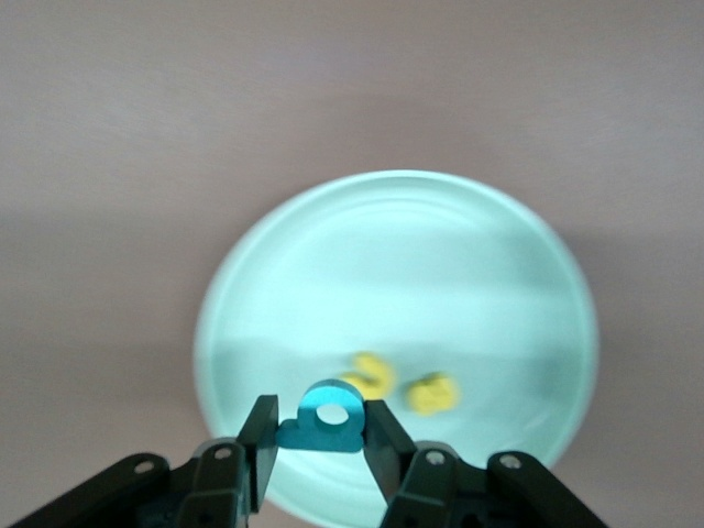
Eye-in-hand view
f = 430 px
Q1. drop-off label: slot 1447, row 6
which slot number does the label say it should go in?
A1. slot 1447

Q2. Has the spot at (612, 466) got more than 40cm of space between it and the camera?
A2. No.

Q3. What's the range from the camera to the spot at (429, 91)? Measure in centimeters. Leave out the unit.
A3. 21.2

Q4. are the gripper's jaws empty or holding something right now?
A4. they're holding something between their tips.

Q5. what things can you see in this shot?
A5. a pale turquoise plate, two small yellow pieces, a blue piece with a hole, black gripper jaws

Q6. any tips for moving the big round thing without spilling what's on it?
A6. keep it level and lift it slowly so the little pieces don't slide off.

